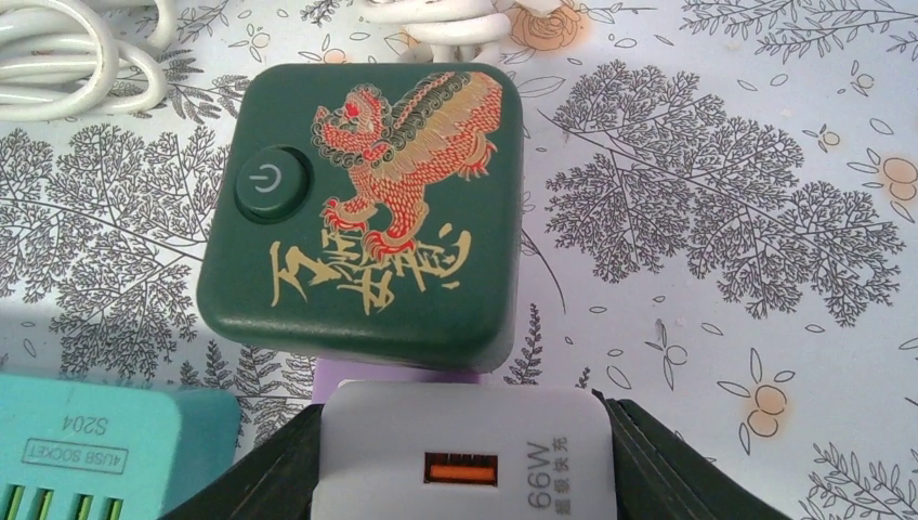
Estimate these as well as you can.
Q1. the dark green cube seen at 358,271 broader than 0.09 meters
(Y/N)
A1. N

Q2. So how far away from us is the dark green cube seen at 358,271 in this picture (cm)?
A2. 7.8 centimeters

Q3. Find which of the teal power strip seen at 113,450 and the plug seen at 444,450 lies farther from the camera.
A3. The teal power strip

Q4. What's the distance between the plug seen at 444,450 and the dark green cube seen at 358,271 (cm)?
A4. 3.3 centimeters

